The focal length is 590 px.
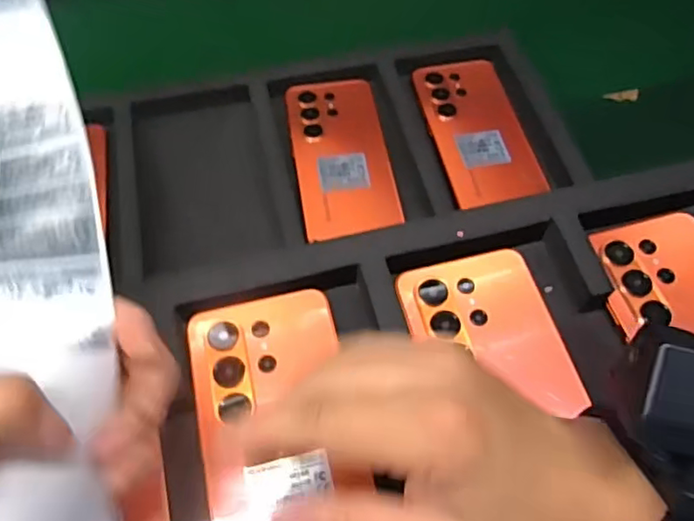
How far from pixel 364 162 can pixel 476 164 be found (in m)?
0.094

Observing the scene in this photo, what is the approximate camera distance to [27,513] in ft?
0.653

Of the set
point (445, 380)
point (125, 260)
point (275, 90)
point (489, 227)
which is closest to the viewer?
point (445, 380)

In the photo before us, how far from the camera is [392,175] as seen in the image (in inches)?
19.03

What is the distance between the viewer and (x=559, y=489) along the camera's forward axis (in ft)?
0.603

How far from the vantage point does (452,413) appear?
172 millimetres

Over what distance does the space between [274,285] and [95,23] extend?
0.612 metres

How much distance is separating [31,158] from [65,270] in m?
0.106

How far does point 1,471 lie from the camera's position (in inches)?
7.65

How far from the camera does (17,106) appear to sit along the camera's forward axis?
305 mm

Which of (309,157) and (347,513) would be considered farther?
(309,157)

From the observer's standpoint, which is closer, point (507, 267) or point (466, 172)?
point (507, 267)

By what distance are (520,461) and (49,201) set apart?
0.213 m

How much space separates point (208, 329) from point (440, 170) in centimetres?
25.3

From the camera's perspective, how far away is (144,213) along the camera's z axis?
0.450m

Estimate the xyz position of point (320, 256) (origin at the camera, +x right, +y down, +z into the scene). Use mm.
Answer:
(-15, -2, 335)

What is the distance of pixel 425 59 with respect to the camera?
21.39 inches

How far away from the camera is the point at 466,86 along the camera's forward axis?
533mm

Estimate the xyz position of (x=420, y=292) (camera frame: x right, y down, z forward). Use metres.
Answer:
(0.041, 0.018, 0.328)

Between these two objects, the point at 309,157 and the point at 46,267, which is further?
the point at 309,157

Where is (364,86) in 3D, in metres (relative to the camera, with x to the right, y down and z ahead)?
(0.016, -0.155, 0.529)

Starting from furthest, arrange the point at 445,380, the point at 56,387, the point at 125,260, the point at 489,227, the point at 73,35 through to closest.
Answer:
the point at 73,35 > the point at 125,260 > the point at 489,227 > the point at 56,387 > the point at 445,380
